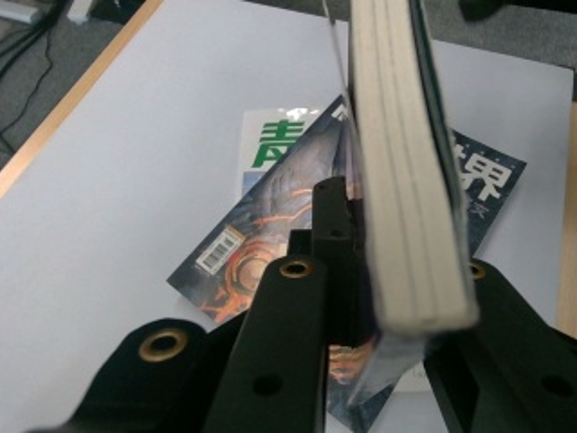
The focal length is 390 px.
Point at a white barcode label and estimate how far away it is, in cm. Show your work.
Location: (228, 242)
Opposite edges: (204, 268), (236, 232)
Apparent span = sqrt((236 - 204)^2 + (268 - 232)^2) = 48 px
Actual span ≈ 3.8 cm
Distance from the camera = focal length * actual span / apparent span = 390 * 3.8 / 48 = 30.9 cm
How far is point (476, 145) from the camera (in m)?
0.36
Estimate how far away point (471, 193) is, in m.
0.33
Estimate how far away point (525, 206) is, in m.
0.35
